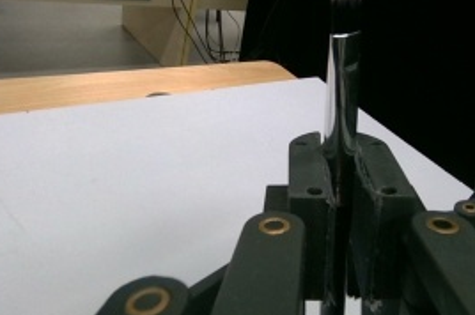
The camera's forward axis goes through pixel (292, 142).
Estimate where the silver ferrule is relative to the camera in 3D, returning x, y, z in cm with axes x right, y up, z backward.
Answer: (1.1, 0.1, -9.1)
